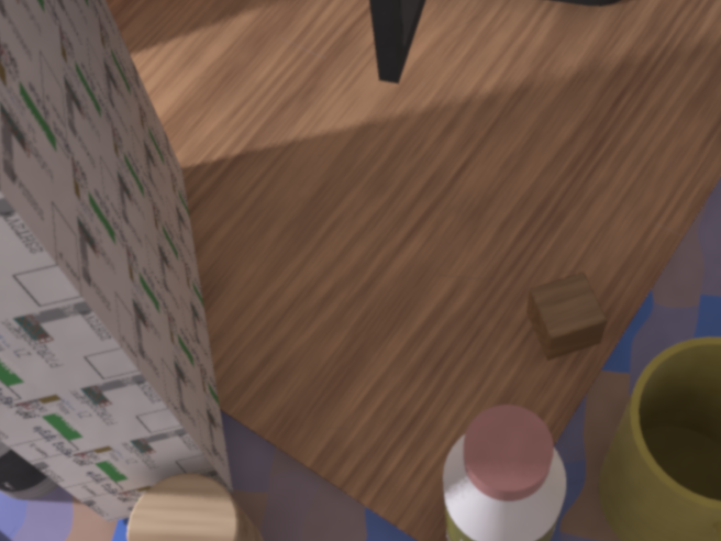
Prompt: Given the mug at column 713, row 450 and the bottle at column 502, row 495, return the one farther from the camera.
Response: The mug

Prompt: What's the range from the camera to the point at column 699, row 498? Report lengths in inches.
Response: 13.6 inches

Prompt: whats closer to the camera the point at column 703, row 490 or the point at column 22, row 74
Response: The point at column 22, row 74

Prompt: Tell me how far into the scene the point at column 672, row 514 sits, measured from the camera. Report lengths in inches.
Response: 14.5 inches

Prompt: the depth at the point at column 185, row 377? Report lengths in inches.
Response: 16.1 inches

